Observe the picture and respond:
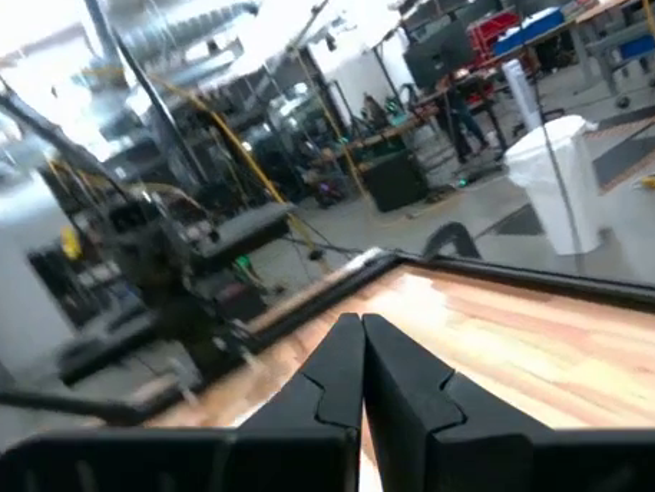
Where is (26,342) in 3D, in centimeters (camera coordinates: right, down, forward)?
(-312.7, 99.7, 476.6)

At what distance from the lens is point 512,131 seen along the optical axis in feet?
15.800

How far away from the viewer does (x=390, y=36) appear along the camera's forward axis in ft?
16.654

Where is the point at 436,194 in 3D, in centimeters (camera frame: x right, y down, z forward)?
(105.8, -50.1, 455.5)

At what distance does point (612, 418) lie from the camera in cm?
32.4

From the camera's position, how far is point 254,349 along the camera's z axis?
0.763 meters

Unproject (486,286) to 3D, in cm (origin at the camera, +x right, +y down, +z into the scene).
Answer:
(20.7, 5.2, 60.7)

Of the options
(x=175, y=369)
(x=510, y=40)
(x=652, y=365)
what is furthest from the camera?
(x=510, y=40)

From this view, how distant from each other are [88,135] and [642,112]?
4.940 meters

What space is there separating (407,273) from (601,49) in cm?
398.8

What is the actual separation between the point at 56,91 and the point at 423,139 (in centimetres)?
363.3

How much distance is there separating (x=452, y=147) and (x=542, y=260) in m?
2.639

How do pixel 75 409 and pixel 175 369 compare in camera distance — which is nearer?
pixel 75 409

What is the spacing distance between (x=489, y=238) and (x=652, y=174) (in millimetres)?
993

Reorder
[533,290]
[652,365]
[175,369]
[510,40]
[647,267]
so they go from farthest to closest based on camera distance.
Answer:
[510,40], [647,267], [175,369], [533,290], [652,365]

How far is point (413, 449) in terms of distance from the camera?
69mm

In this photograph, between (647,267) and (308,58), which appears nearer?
(647,267)

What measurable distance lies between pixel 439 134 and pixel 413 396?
518.7 centimetres

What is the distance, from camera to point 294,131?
5411 millimetres

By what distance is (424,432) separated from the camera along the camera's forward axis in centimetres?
6.3

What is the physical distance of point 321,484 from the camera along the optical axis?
36 mm

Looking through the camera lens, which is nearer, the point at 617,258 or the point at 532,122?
the point at 617,258

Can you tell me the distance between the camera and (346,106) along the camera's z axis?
527.2 cm
